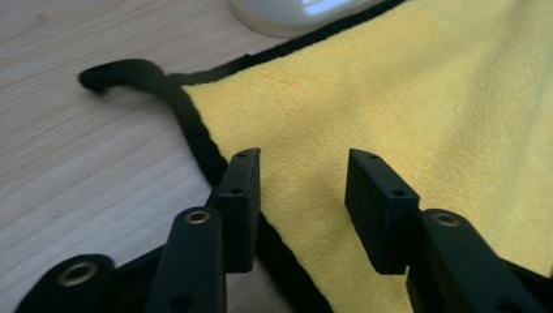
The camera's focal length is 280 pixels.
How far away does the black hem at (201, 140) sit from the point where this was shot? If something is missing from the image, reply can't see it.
about 12.0 centimeters
